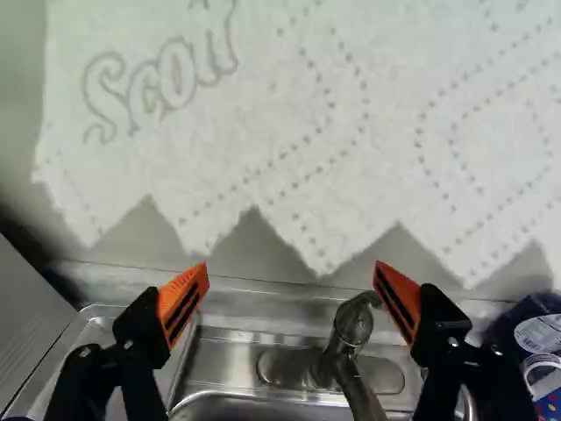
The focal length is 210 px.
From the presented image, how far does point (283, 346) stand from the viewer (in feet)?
1.304

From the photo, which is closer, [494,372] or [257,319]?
[494,372]

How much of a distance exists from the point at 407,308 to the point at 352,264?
23.5 cm

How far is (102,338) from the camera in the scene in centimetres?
38.6

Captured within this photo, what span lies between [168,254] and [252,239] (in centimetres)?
16.1

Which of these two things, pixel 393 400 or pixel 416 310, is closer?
pixel 416 310

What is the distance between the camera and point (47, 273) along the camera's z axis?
388mm

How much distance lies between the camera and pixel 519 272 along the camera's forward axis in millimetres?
353

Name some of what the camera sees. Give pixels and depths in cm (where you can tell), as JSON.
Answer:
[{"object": "faucet", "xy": [353, 324], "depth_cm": 25.5}, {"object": "hanging paper towel", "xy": [264, 113]}]

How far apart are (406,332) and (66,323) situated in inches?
21.25

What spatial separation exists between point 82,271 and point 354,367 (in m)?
0.492

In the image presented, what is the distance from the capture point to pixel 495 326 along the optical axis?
395 millimetres

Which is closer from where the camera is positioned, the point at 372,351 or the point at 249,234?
the point at 249,234

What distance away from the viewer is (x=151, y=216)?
31.9 cm

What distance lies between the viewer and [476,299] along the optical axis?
0.400 m

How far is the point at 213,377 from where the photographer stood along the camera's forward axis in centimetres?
35.3

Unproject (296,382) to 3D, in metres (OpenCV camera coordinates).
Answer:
(0.014, 0.276, 0.351)

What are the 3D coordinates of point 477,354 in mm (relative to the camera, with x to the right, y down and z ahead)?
(94, 68, 102)
